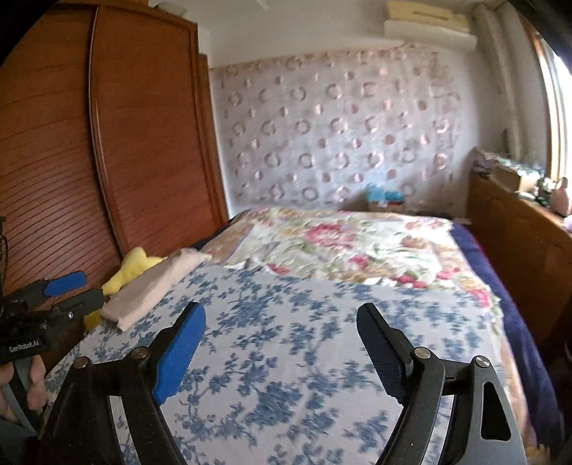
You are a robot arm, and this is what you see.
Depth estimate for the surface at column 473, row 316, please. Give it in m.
0.284 m
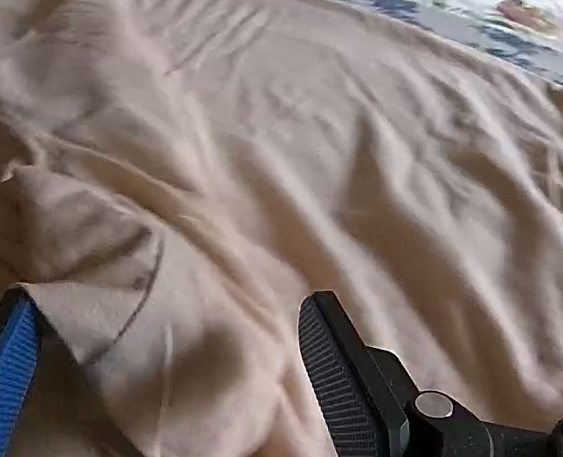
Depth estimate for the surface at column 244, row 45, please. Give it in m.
0.269 m
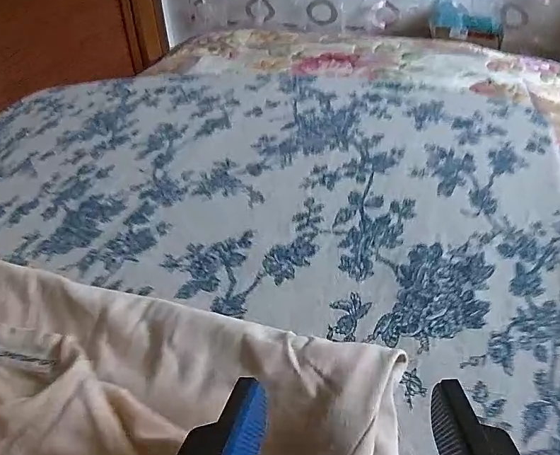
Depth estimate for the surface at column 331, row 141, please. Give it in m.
0.291 m
